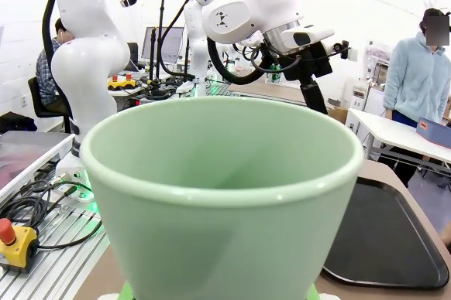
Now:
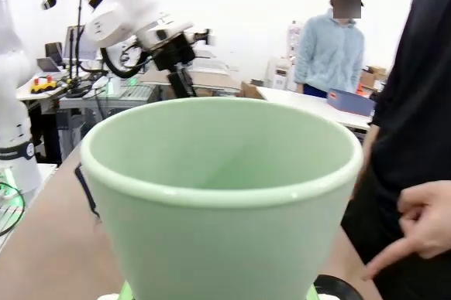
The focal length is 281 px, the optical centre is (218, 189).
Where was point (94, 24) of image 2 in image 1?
[215, 14]
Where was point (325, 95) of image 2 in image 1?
[415, 124]
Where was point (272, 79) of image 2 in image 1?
[349, 100]
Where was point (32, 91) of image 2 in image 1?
[109, 88]
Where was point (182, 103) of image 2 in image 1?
moved
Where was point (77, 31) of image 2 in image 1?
[158, 32]
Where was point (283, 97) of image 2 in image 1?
[373, 121]
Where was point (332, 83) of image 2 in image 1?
[421, 111]
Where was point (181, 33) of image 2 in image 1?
[318, 41]
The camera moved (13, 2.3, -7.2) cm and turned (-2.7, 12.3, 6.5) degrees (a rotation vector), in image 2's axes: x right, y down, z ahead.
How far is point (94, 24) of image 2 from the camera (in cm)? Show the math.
Match in image 1: (215, 14)
Lens distortion: too large to triangulate
Depth ≈ 46.6 cm
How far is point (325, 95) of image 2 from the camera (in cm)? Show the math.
Match in image 1: (415, 124)
Lens distortion: too large to triangulate
Depth ≈ 172.0 cm
